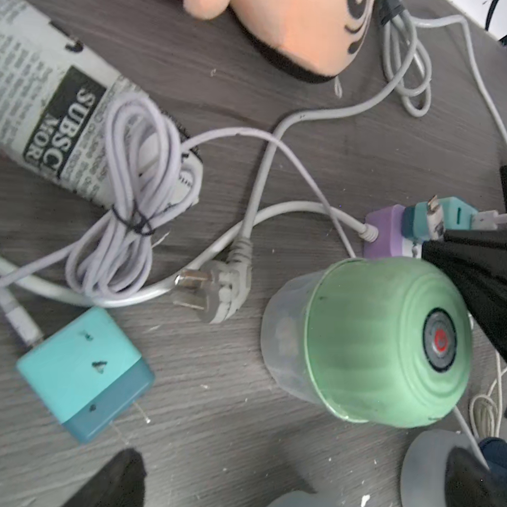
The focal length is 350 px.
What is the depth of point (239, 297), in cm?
20.8
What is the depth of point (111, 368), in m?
0.163
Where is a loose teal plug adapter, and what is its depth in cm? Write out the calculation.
Location: (86, 371)
Opposite edges: (55, 333), (120, 413)
Apparent size = sqrt((120 - 55)**2 + (413 - 333)**2) = 103 px
Physical size ~ 4.4 cm
Depth = focal length * physical size / apparent size = 350 * 4.4 / 103 = 15.0 cm
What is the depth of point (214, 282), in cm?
19.7
